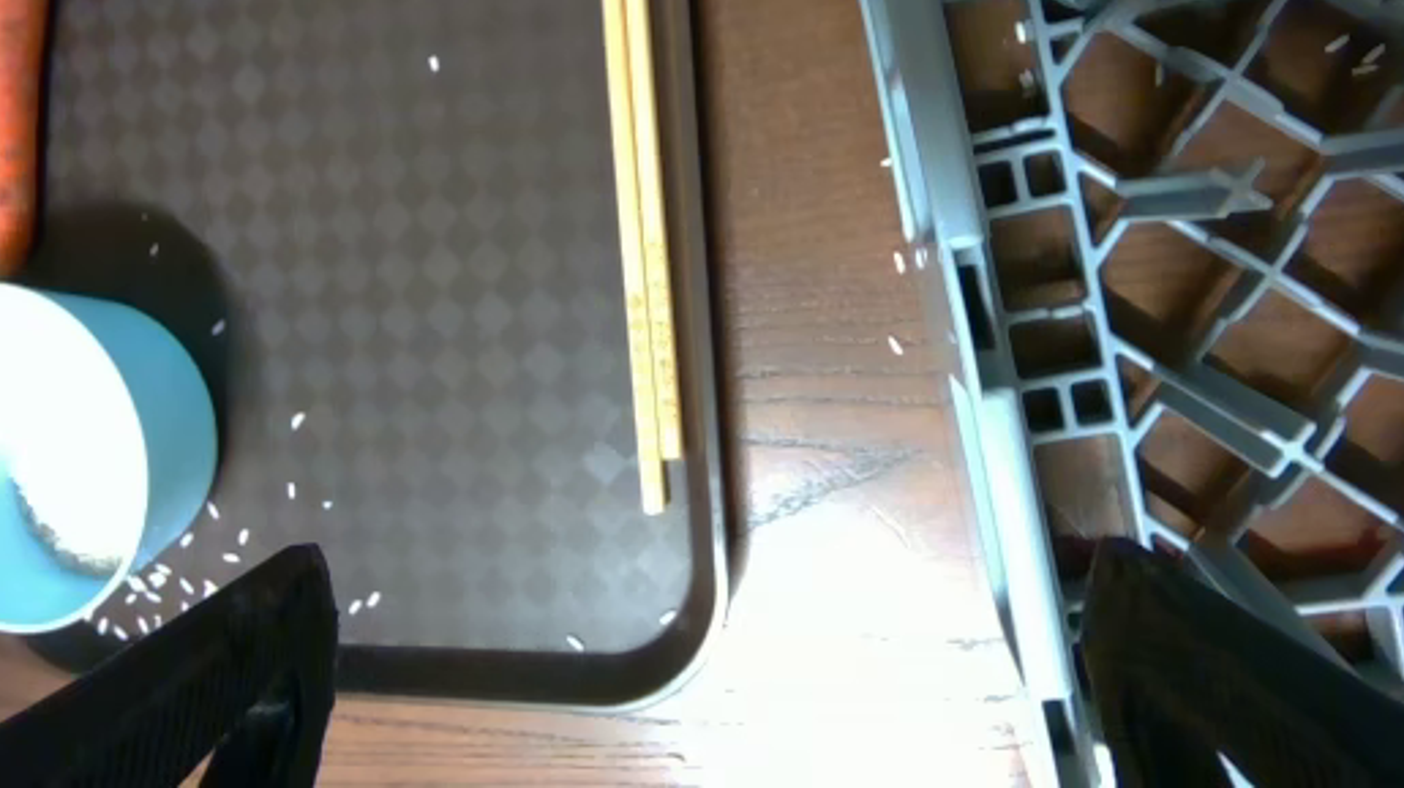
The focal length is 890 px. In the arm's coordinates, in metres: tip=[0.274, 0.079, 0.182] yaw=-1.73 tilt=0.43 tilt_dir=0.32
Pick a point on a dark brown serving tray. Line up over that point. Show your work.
Dark brown serving tray: pixel (323, 192)
Going straight down, the gripper lands at: (844, 375)
Offset right in the picture ≈ -0.185 m
Offset up in the picture ≈ 0.058 m
Picture right, in the arm's axes = (cos(yaw), sin(yaw)) = (cos(-1.73), sin(-1.73)) = (-0.159, -0.987)
Picture up, in the arm's axes = (-sin(yaw), cos(yaw)) = (0.987, -0.159)
Move = offset right × picture right + offset up × picture up = -0.185 × (-0.159, -0.987) + 0.058 × (0.987, -0.159) = (0.087, 0.173) m
Goal = tip + move = (0.274, 0.079) + (0.087, 0.173) = (0.361, 0.252) m
Length of the move = √(0.087² + 0.173²) = 0.194 m
Lined up already (within 0.02 m)? 0.194 ≥ 0.02, so no
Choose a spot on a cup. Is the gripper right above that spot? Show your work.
Cup: pixel (36, 429)
Going straight down, the gripper lands at: (844, 375)
Offset right in the picture ≈ -0.307 m
Offset up in the picture ≈ -0.032 m
Picture right, in the arm's axes = (cos(yaw), sin(yaw)) = (cos(-1.73), sin(-1.73)) = (-0.159, -0.987)
Picture up, in the arm's axes = (-sin(yaw), cos(yaw)) = (0.987, -0.159)
Move = offset right × picture right + offset up × picture up = -0.307 × (-0.159, -0.987) + (-0.032) × (0.987, -0.159) = (0.017, 0.308) m
Goal = tip + move = (0.274, 0.079) + (0.017, 0.308) = (0.291, 0.387) m
Length of the move = √(0.017² + 0.308²) = 0.308 m
Lined up (within 0.02 m)? 0.308 ≥ 0.02, so no
